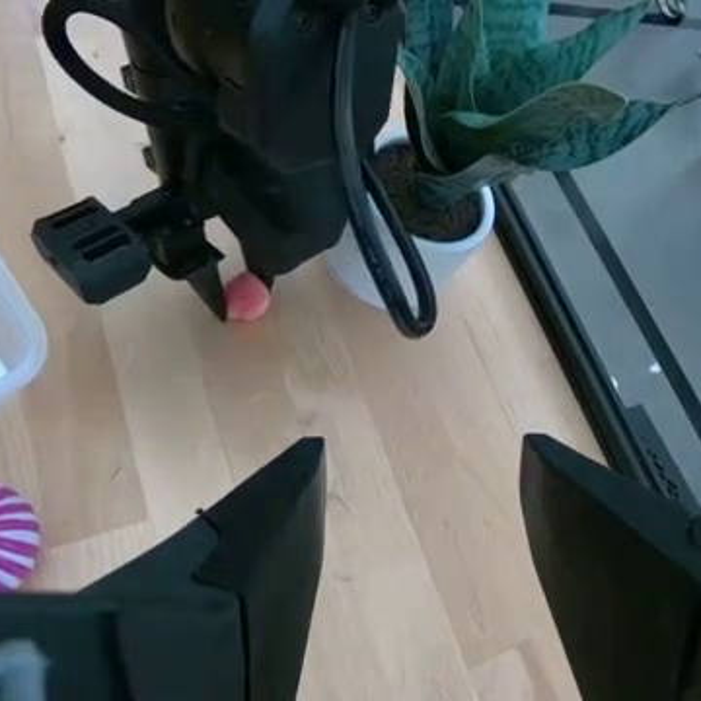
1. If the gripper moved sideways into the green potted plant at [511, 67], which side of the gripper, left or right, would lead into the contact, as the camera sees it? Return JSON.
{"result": "right"}
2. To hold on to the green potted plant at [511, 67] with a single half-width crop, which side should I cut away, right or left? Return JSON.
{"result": "left"}
